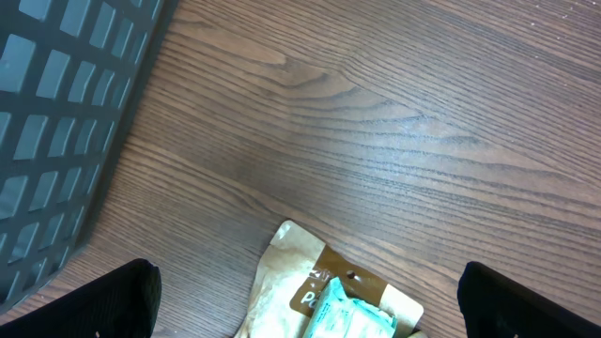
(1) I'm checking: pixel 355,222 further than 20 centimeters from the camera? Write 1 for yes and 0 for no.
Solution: 1
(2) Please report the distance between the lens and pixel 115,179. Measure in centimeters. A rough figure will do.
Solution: Looks like 29 centimeters.
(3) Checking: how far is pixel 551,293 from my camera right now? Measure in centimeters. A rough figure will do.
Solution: Somewhere near 28 centimeters.
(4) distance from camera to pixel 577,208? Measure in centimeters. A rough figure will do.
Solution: It's 27 centimeters away.
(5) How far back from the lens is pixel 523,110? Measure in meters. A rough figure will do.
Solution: 0.27 meters.
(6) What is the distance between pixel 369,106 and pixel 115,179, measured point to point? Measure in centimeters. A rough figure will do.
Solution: Straight line: 25 centimeters.
